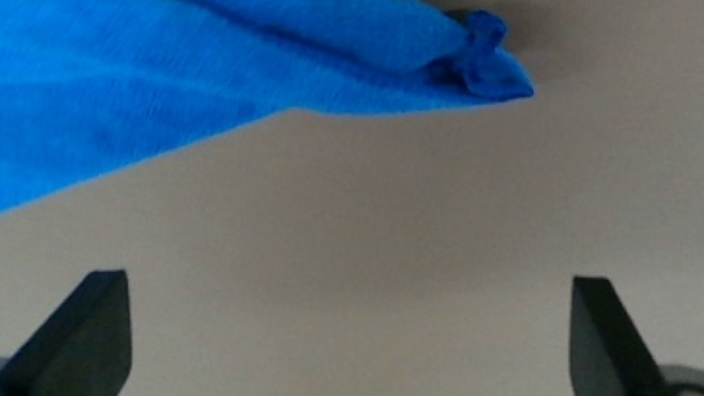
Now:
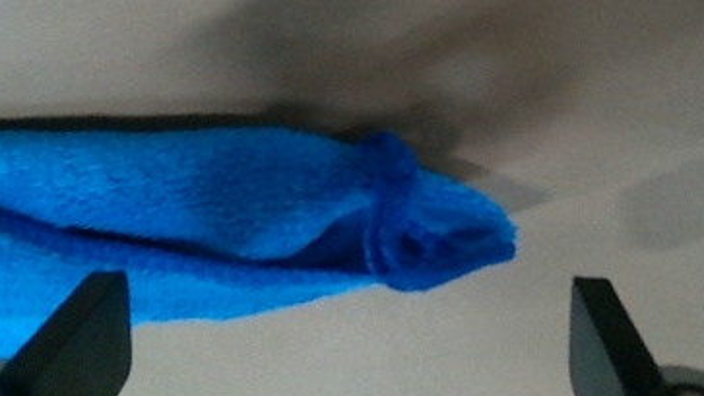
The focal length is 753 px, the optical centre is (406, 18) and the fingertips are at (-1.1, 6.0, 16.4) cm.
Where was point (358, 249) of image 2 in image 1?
[458, 75]
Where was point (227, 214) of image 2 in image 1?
[381, 37]
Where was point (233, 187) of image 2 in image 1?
[390, 21]
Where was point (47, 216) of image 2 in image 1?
[252, 15]
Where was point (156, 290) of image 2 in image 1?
[313, 77]
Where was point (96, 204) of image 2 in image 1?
[296, 12]
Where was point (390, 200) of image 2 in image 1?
[487, 46]
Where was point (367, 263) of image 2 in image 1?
[467, 84]
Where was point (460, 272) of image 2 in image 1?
[502, 100]
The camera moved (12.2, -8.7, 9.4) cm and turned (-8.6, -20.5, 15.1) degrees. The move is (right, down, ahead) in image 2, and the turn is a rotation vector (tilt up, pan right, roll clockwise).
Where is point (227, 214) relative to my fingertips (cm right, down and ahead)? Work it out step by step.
Same point in image 1: (381, 37)
Lens distortion: small
With the camera's turn undone = (381, 37) rotated by (8.6, 20.5, -15.1) degrees = (648, -110)
Shift in x = 648 - 227 = 421 px
Pixels from centre = 648 - 406 = 242 px
Depth = (focal length · move right - pixels from centre · move ahead) / shift = (753 · 12.2 - 242 · 9.4) / 421 = (9186.6 - 2274.8) / 421 = 6911.8 / 421 = 16.4 cm
Right of the camera = (x - centre x) · depth / focal length = (227 - 406) · 16.4 / 753 = -3.9 cm
Down from the camera = (y - centre y) · depth / focal length = (214 - 18) · 16.4 / 753 = 4.3 cm
Offset = (right, down, depth) - fingertips = (-3.9, 4.3, 16.4) - (-1.1, 6.0, 16.4) = (-2.8, -1.7, 0.0) cm
If I closed now, would that point be between the fingertips? maybe
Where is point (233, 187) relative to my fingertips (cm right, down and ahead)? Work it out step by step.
Same point in image 1: (390, 21)
Lens distortion: small
With the camera's turn undone = (390, 21) rotated by (8.6, 20.5, -15.1) degrees = (654, -129)
Shift in x = 654 - 233 = 421 px
Pixels from centre = 654 - 406 = 248 px
Depth = (focal length · move right - pixels from centre · move ahead) / shift = (753 · 12.2 - 248 · 9.4) / 421 = (9186.6 - 2331.2) / 421 = 6855.4 / 421 = 16.3 cm
Right of the camera = (x - centre x) · depth / focal length = (233 - 406) · 16.3 / 753 = -3.7 cm
Down from the camera = (y - centre y) · depth / focal length = (187 - 18) · 16.3 / 753 = 3.7 cm
Offset = (right, down, depth) - fingertips = (-3.7, 3.7, 16.3) - (-1.1, 6.0, 16.4) = (-2.6, -2.3, -0.1) cm
If I closed now, would that point be between the fingertips? no
